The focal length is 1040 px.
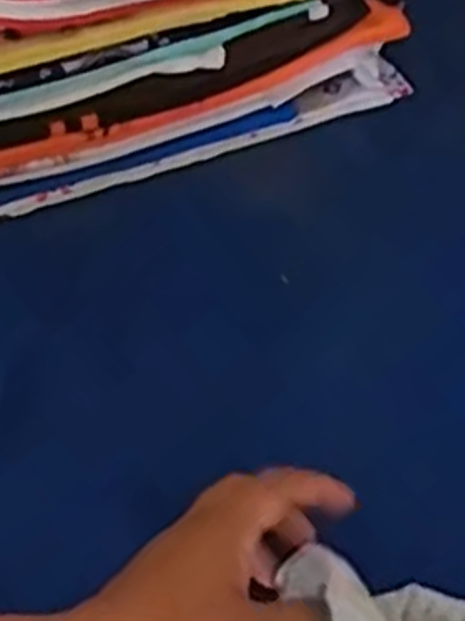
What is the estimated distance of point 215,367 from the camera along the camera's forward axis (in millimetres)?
592

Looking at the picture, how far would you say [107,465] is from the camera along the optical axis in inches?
21.82

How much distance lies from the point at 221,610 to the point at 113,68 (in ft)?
0.972

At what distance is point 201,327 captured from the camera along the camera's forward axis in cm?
59.1

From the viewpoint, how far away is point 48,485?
0.534 metres

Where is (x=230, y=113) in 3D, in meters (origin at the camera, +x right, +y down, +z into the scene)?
(-0.002, -0.120, 0.631)

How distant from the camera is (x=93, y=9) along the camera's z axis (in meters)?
0.524

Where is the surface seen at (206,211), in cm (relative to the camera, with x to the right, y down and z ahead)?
(-1.6, -5.8, 60.6)

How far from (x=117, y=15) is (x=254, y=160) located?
0.474 ft

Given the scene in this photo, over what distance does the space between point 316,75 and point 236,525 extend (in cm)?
31.8

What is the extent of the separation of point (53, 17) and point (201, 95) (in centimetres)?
11.8

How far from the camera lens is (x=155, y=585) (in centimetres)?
40.4

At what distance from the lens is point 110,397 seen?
0.565 metres

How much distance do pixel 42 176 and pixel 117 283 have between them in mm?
80

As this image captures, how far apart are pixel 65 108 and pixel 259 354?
177 mm

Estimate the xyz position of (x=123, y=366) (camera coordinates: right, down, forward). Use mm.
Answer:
(-61, 31, 572)

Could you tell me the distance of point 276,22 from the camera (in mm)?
594

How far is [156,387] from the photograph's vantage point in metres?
0.578
